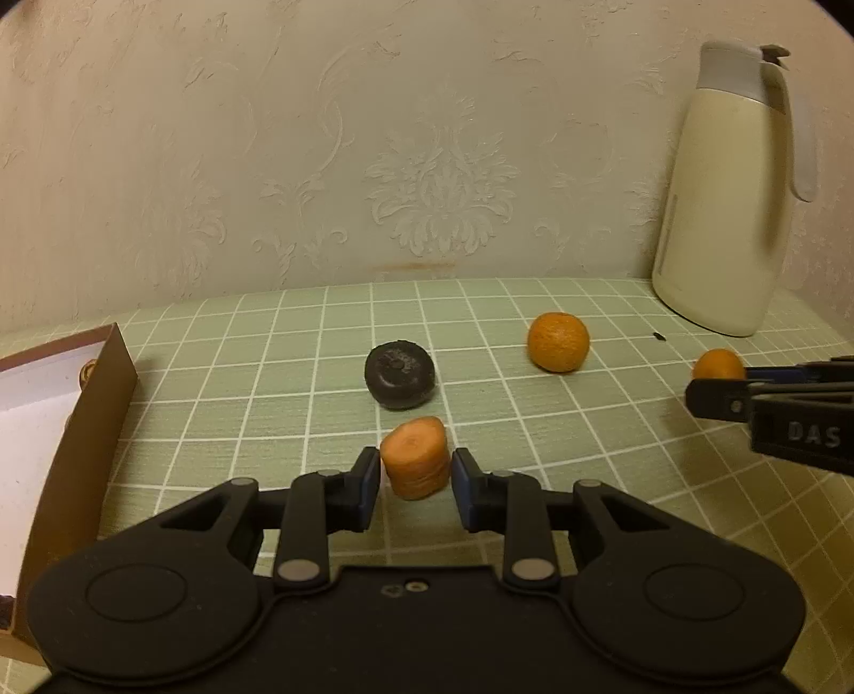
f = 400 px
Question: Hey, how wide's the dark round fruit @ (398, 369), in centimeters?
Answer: 3.8 centimeters

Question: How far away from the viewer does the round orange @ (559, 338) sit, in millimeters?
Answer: 229 millimeters

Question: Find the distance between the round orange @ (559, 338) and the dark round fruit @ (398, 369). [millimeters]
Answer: 98 millimeters

